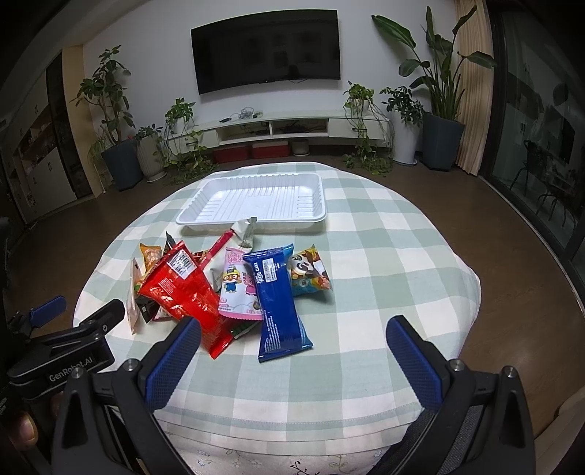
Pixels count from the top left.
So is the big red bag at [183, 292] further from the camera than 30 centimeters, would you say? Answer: no
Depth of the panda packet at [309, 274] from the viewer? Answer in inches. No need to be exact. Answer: around 10 inches
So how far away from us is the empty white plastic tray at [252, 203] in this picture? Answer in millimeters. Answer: around 454 millimeters
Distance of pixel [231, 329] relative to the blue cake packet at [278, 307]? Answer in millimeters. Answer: around 66 millimeters
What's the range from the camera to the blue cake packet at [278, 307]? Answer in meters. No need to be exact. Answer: around 0.21 meters
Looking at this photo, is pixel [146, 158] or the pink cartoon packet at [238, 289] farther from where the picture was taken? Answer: pixel [146, 158]
